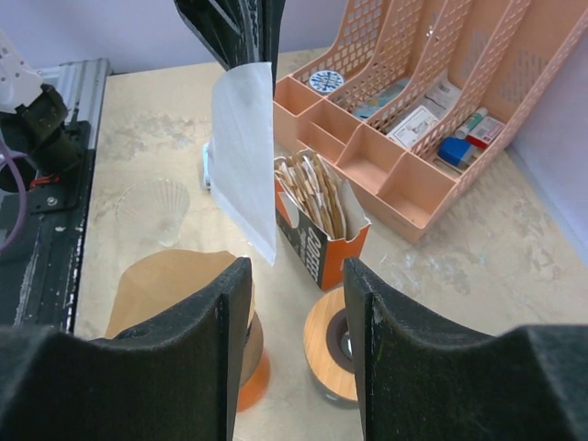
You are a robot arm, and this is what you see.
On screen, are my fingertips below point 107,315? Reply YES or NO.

NO.

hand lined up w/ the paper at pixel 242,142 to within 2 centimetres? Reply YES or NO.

NO.

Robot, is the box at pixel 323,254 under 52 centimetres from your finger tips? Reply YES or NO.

YES.

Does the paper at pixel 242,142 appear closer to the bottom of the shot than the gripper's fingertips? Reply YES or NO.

NO.

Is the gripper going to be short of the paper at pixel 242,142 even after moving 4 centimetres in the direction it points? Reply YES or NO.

YES.

